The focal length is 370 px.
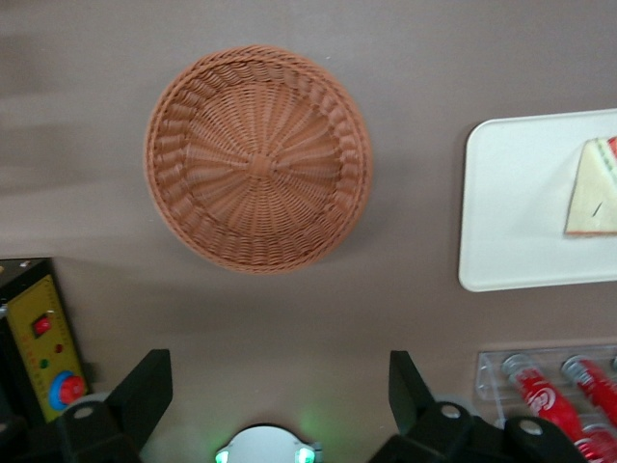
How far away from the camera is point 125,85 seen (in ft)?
1.62

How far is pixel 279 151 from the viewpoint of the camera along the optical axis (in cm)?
51.1

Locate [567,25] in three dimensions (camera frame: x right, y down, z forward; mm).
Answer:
(326, -268, 474)

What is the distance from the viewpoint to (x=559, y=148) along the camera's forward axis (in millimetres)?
526

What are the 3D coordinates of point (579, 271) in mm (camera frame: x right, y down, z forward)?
(431, 56, 595)

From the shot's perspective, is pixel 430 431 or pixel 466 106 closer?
pixel 430 431

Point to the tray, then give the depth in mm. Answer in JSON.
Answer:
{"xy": [511, 222], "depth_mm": 565}

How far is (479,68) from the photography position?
1.609 feet

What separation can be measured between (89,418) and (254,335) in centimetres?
54.9

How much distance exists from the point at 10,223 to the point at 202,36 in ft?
1.33

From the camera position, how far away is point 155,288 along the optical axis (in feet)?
1.99

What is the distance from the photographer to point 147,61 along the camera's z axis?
485mm

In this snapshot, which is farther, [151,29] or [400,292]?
[400,292]

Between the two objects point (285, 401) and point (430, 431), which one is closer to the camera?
point (430, 431)

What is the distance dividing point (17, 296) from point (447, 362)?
2.218 ft

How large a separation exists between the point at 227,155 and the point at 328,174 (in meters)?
0.14

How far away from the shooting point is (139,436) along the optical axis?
0.12m

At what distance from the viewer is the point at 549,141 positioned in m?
0.52
